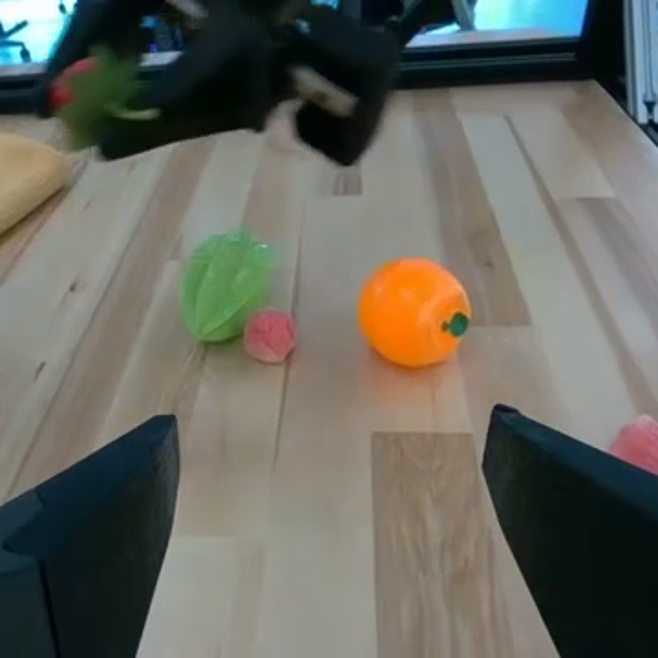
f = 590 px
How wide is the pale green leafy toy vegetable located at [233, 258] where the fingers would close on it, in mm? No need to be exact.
It's about 49 mm across.
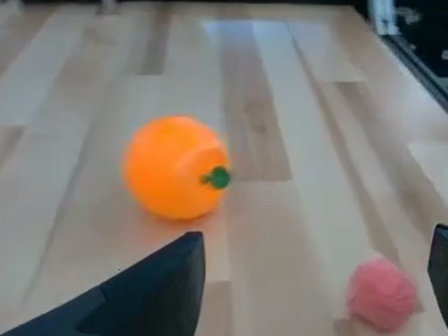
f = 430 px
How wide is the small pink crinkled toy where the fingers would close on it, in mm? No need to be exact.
It's about 29 mm across.
